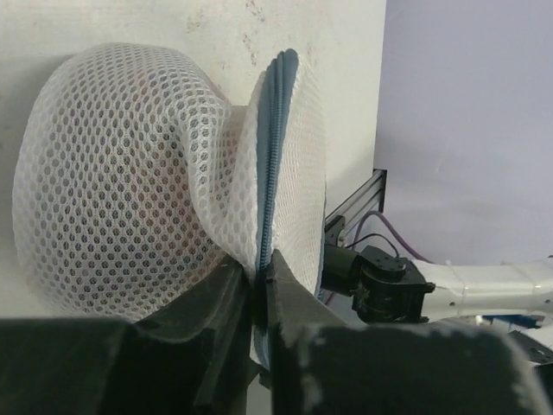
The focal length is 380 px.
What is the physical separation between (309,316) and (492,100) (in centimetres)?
65.0

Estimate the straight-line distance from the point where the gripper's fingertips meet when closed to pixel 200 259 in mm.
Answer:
22

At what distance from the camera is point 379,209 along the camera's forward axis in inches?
30.56

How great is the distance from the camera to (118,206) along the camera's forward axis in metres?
0.145

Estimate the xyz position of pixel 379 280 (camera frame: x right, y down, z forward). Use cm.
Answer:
(12.0, 8.5, 43.5)

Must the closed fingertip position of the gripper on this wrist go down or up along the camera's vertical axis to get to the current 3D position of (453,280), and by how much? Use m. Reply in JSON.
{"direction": "down", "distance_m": 0.069}

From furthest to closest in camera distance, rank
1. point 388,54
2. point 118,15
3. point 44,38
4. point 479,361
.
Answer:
point 388,54, point 118,15, point 44,38, point 479,361

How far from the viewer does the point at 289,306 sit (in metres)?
0.085

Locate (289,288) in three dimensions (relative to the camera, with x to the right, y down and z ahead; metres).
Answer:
(0.003, 0.021, 0.097)

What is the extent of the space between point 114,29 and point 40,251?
0.137 meters

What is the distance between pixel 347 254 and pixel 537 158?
1.210ft

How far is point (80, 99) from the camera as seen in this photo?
153 millimetres

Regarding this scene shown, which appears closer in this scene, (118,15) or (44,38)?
(44,38)

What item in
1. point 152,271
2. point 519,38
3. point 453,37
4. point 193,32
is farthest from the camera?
point 453,37

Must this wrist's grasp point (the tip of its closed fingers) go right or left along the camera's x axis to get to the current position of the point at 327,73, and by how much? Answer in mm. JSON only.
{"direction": "right", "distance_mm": 69}

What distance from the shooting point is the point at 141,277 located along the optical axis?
0.148 meters

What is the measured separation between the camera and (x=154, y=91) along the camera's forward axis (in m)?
0.150

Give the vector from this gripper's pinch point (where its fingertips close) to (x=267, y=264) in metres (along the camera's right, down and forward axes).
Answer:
(0.005, -0.001, -0.028)

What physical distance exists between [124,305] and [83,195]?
4.7 cm

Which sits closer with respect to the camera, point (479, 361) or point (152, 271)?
point (479, 361)

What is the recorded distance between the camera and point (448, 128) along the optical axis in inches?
25.62

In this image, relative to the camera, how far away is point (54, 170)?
0.147 meters

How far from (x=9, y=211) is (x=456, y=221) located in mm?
704

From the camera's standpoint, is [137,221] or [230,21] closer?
[137,221]

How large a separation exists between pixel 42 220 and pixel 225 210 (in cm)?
8.1

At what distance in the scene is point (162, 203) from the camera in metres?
0.144

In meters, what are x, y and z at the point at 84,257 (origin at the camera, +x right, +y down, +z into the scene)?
(-0.077, 0.020, 0.147)
